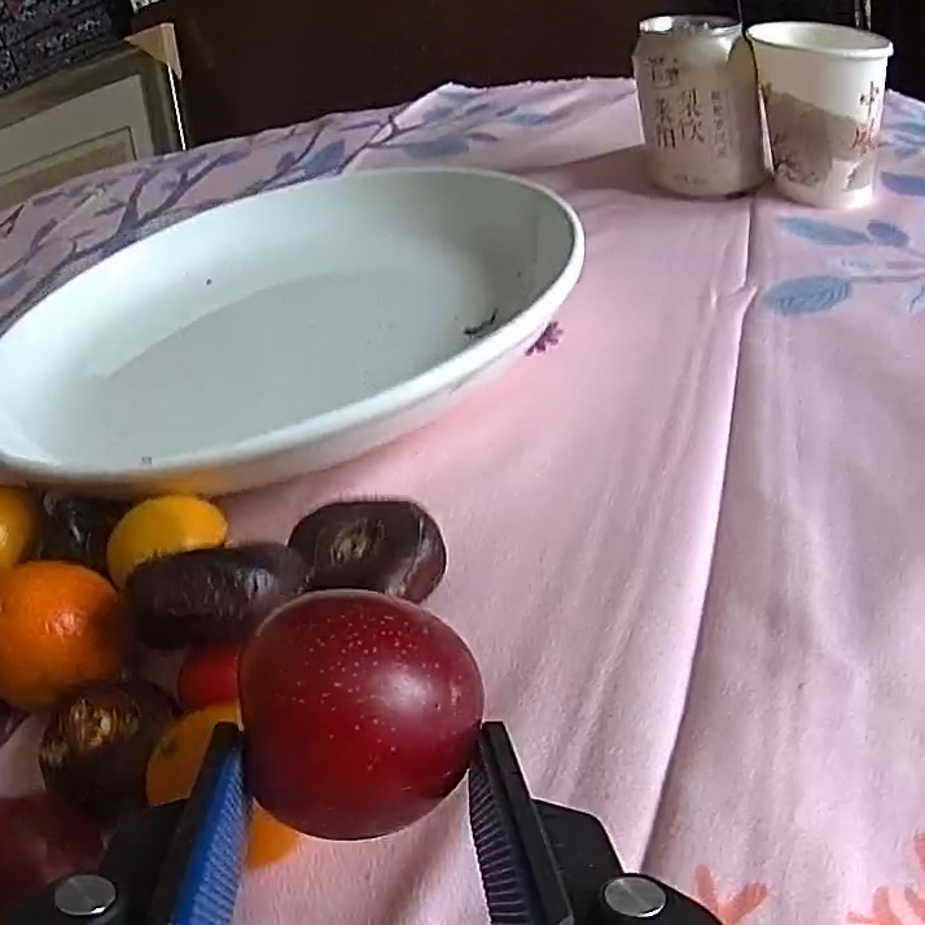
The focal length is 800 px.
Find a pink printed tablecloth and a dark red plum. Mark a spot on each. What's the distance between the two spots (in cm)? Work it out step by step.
Pink printed tablecloth: pixel (877, 570), depth ≈ 17.3 cm
Dark red plum: pixel (362, 715), depth ≈ 10.7 cm
Offset across the image ≈ 13.2 cm
Depth offset = 17.3 - 10.7 = 6.6 cm
Straight-line distance = √(offset across the image² + depth offset²) = √(13.2² + 6.6²) = 14.8 cm
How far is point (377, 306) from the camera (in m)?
0.326
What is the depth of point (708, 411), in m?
0.236
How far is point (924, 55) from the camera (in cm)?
79.4
